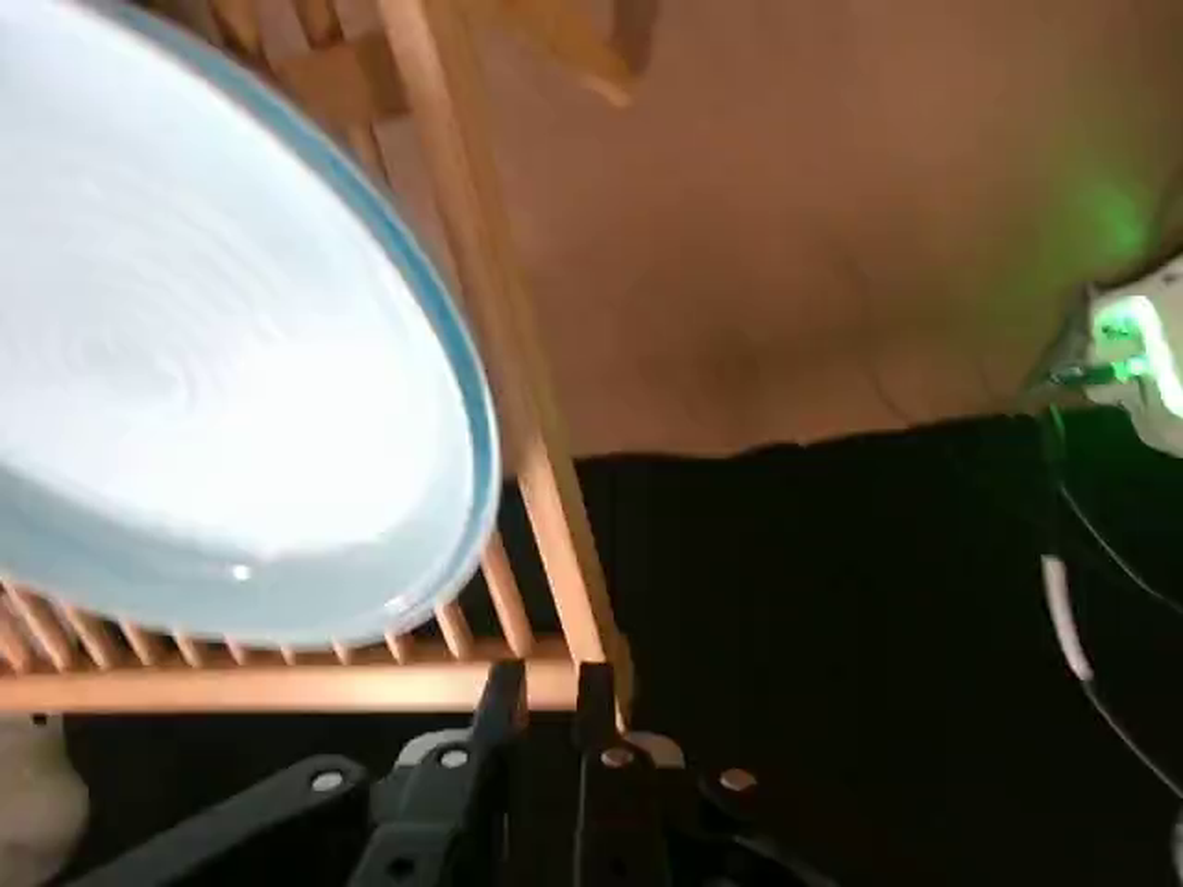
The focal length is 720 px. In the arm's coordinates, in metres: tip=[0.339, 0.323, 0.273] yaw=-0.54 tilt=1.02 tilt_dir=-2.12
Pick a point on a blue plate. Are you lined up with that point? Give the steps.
Blue plate: at (248, 429)
Going straight down, the gripper lands at: (577, 60)
Offset right in the picture ≈ -0.090 m
Offset up in the picture ≈ -0.015 m
Picture right, in the arm's axes = (cos(yaw), sin(yaw)) = (cos(-0.54), sin(-0.54)) = (0.858, -0.514)
Picture up, in the arm's axes = (-sin(yaw), cos(yaw)) = (0.514, 0.858)
Move = offset right * picture right + offset up * picture up = -0.090 * (0.858, -0.514) + (-0.015) * (0.514, 0.858) = (-0.085, 0.033) m
Goal = tip + move = (0.339, 0.323) + (-0.085, 0.033) = (0.254, 0.356) m
Length of the move = sqrt((-0.085)^2 + 0.033^2) = 0.091 m
Lined up (within 0.02 m)? 0.091 >= 0.02, so no
